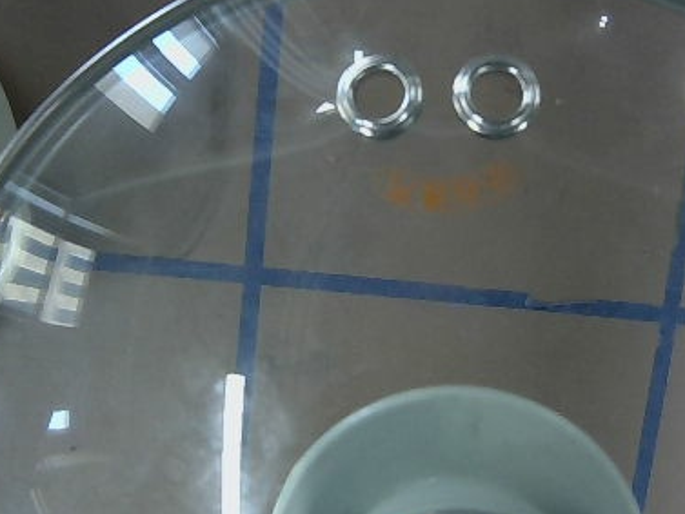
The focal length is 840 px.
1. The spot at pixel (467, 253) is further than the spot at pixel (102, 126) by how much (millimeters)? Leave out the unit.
213
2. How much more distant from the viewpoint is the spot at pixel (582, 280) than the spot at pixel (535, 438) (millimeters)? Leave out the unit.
301
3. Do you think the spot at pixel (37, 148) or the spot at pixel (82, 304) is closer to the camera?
spot at pixel (37, 148)
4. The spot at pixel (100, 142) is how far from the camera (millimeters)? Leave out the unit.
200
